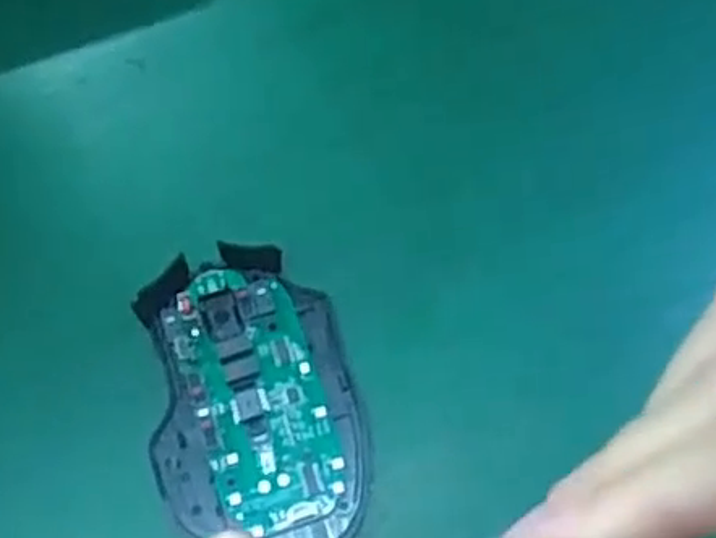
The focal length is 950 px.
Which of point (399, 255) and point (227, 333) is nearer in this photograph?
point (227, 333)

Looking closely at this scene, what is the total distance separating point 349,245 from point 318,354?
0.427ft

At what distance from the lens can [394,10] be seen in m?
0.471

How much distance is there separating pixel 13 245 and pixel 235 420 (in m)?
0.179

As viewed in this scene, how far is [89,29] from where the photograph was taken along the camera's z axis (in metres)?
0.455

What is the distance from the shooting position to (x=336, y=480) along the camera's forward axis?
0.327 metres

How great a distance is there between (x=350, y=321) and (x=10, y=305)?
6.36 inches

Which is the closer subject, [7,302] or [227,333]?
[227,333]

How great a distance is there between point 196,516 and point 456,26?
271 millimetres

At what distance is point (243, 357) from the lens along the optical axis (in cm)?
34.3

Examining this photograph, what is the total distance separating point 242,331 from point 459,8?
0.217 meters

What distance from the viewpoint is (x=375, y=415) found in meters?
0.458

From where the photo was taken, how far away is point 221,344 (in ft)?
1.123

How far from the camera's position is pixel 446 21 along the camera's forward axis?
1.548 feet

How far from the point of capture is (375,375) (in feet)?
1.516

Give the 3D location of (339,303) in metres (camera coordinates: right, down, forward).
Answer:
(-0.009, 0.017, 0.467)

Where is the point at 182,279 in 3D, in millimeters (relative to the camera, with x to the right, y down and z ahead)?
(-66, 4, 355)

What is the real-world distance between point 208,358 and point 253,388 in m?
0.019

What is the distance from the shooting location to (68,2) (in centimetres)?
45.0

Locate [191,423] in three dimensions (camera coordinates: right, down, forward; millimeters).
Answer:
(-59, 55, 337)
